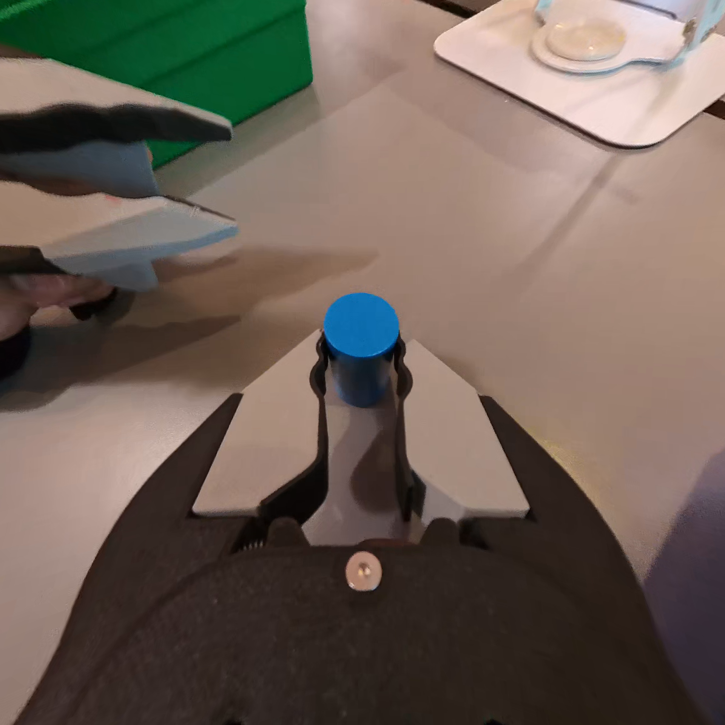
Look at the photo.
Which one is deeper in the image, the spot at pixel [30, 536] or the spot at pixel [320, 401]? Answer in a sentence. -> Of the two, the spot at pixel [320, 401] and the spot at pixel [30, 536], the farther is the spot at pixel [30, 536].
Does the spot at pixel [320, 205] lie beyond 0.3 m of the camera? Yes or no? -> No
I want the one farther from the camera, the spot at pixel [580, 522] or the spot at pixel [238, 38]. Answer in a sentence. -> Of the spot at pixel [580, 522] and the spot at pixel [238, 38], the more remote from the camera is the spot at pixel [238, 38].
